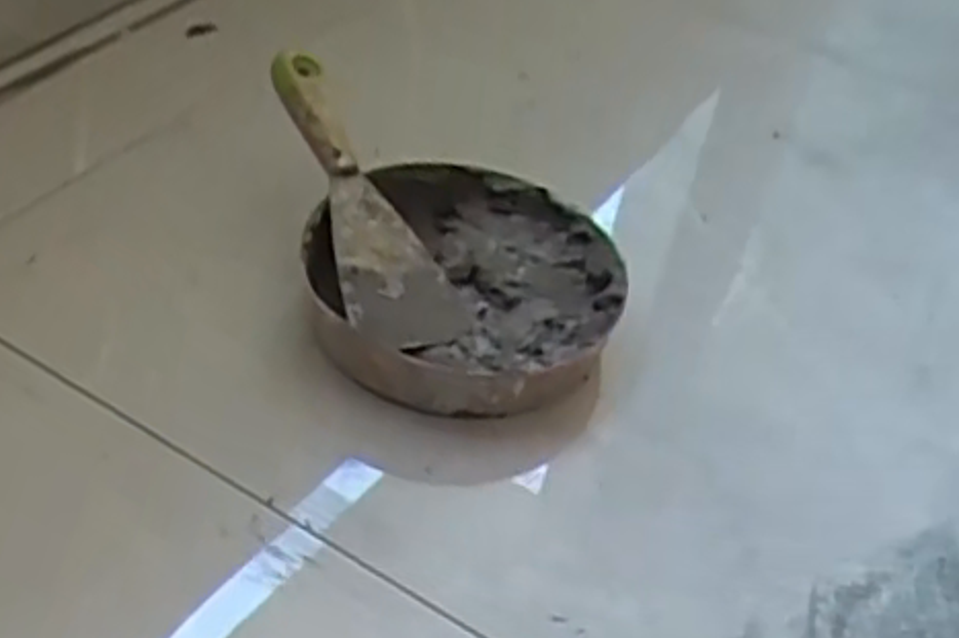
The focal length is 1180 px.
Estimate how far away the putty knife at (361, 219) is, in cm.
64.8
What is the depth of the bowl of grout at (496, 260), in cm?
63.1
